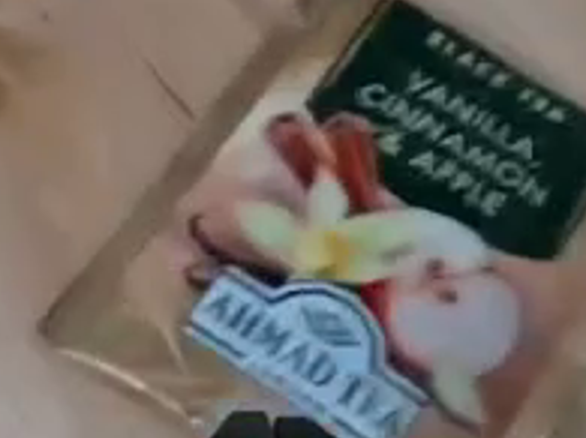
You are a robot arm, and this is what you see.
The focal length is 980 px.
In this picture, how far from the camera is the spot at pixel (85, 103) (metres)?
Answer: 0.148 metres.
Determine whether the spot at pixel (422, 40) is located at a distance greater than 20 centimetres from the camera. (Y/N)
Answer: N.
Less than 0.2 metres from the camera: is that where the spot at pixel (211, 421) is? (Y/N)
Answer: Y.
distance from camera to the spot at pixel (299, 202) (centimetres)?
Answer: 14.0 centimetres.
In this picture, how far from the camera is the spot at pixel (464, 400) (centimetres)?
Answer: 13.1 centimetres.
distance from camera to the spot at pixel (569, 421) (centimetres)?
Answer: 13.4 centimetres.
